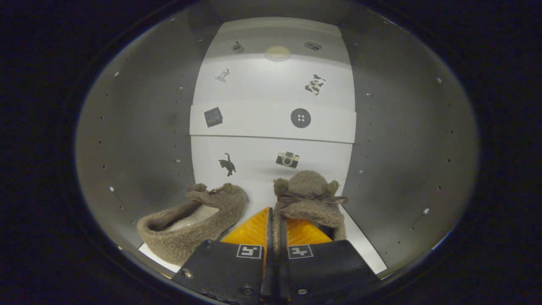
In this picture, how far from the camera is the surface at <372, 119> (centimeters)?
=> 18.3 cm.
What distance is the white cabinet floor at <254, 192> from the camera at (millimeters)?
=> 285 mm.
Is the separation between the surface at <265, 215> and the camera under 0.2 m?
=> Yes.
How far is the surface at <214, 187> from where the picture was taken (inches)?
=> 11.3 in.
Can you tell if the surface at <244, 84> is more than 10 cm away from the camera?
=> Yes.
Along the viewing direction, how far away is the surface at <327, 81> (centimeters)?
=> 23.2 cm.
